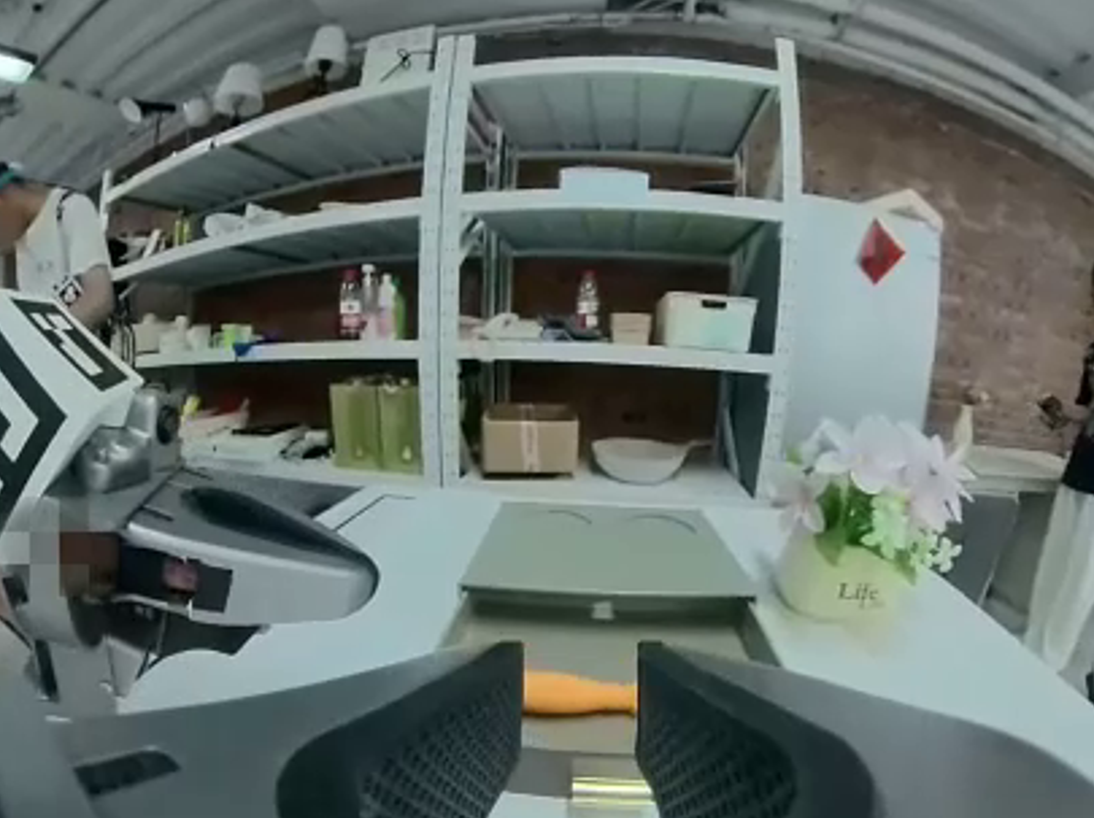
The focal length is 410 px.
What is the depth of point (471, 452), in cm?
138.3
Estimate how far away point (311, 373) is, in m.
1.797
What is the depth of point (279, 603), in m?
0.132
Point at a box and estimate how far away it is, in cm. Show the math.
Location: (536, 441)
Opposite edges: (482, 438), (579, 438)
Size in pixels = 579 − 482 = 97 px
Physical size ≈ 28.0 cm
Distance from the camera = focal length × physical size ÷ size in pixels = 410 × 28.0 ÷ 97 = 118.4 cm
